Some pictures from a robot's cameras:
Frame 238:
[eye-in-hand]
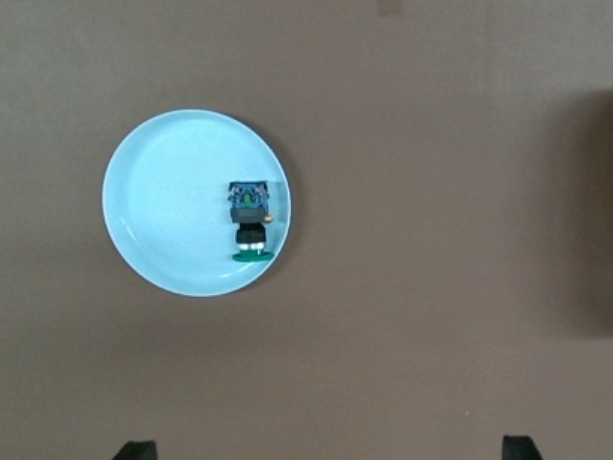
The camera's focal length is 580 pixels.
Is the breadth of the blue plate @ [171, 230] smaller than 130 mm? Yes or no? No
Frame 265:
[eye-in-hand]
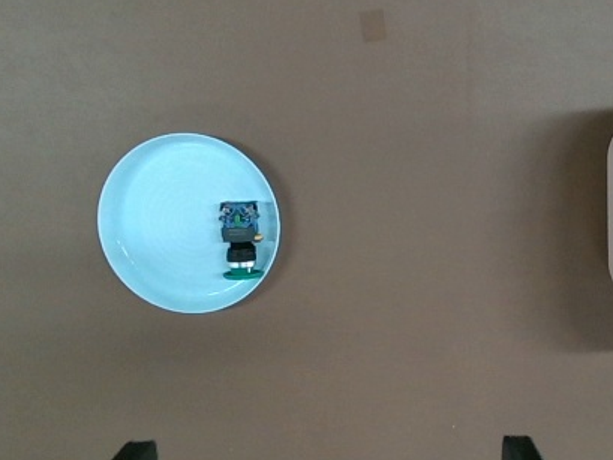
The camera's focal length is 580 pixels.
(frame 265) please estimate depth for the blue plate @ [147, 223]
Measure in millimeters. 601 mm
